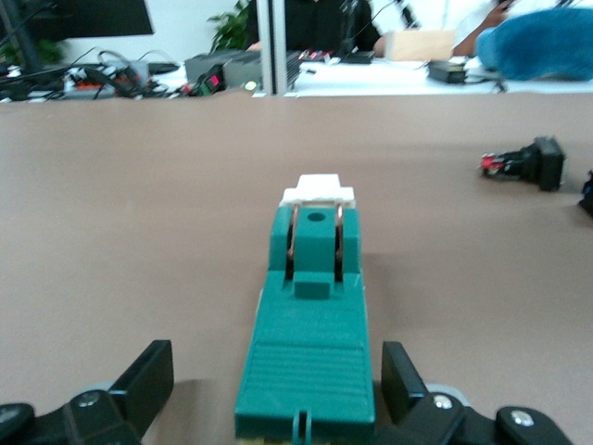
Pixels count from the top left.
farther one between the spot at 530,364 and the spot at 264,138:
the spot at 264,138
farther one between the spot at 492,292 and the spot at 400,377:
the spot at 492,292
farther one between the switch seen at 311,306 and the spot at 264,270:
the spot at 264,270
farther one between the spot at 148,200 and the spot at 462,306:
the spot at 148,200
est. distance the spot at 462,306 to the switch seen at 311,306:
9.3 cm
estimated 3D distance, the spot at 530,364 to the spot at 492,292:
4.8 cm
